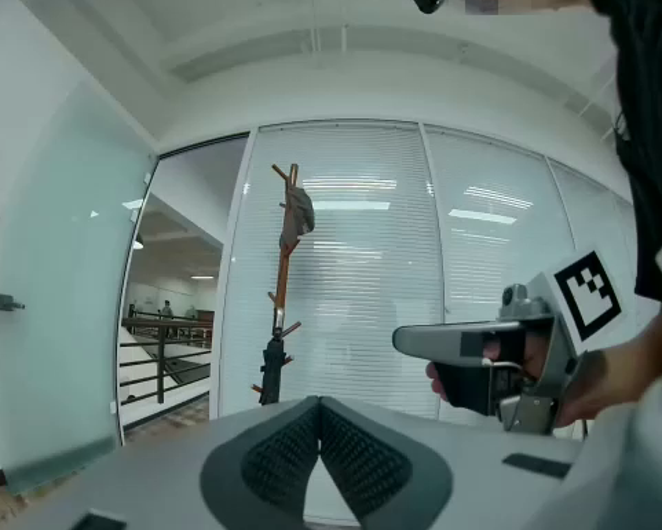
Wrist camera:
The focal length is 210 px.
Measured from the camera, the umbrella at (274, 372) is 0.55 m away.
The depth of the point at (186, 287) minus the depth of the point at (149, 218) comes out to 0.42 m.
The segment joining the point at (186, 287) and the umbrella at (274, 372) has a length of 3.01 m.
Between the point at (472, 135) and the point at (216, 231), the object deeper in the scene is the point at (216, 231).
